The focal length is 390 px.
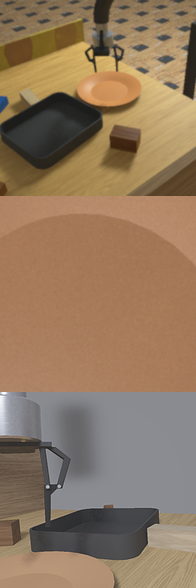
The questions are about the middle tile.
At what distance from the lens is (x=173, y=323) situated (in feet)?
0.656

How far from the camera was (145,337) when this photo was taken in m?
0.201

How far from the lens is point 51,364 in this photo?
204 mm

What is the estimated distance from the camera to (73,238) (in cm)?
19.5
